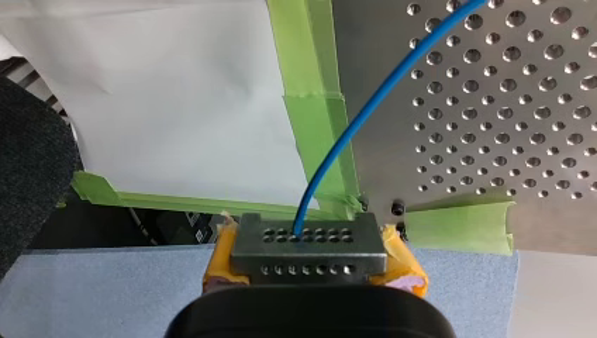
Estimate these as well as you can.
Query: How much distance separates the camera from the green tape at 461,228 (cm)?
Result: 32.6 cm
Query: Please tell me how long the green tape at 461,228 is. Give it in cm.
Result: 7.4 cm
